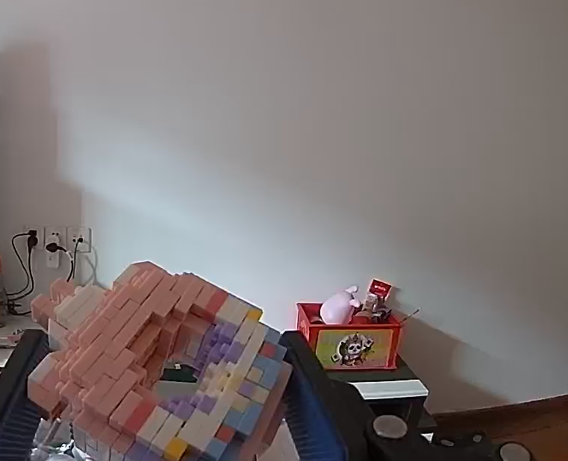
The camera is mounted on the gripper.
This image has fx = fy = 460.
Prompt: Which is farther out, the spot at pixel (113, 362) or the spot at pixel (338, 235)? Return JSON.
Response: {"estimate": "spot at pixel (338, 235)"}

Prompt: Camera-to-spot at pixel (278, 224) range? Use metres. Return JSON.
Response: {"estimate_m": 1.57}

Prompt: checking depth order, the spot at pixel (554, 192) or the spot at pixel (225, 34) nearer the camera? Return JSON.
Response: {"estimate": "spot at pixel (225, 34)"}

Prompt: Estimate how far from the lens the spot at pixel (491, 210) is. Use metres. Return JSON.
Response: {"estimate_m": 1.71}

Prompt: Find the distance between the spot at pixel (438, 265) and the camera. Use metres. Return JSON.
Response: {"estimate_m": 1.69}

